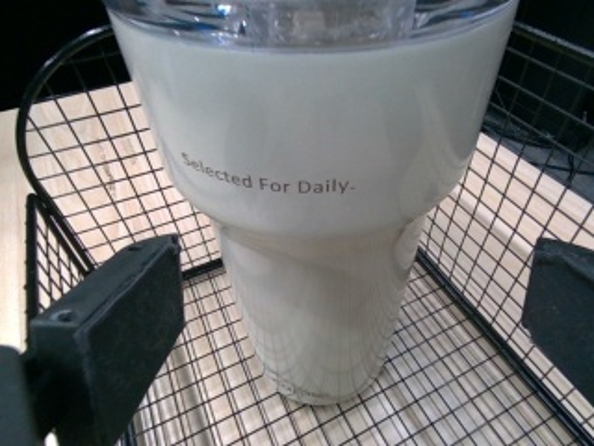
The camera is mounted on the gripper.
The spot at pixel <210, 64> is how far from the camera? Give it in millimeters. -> I'd estimate 73 mm.
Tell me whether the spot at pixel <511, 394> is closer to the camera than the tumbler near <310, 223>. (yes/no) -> no
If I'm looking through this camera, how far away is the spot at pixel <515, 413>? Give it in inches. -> Somewhere near 8.1 in.
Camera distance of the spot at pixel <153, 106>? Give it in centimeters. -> Looks like 9.2 cm.
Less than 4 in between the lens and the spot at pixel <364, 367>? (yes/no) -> no
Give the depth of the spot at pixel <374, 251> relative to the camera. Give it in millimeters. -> About 116 mm.
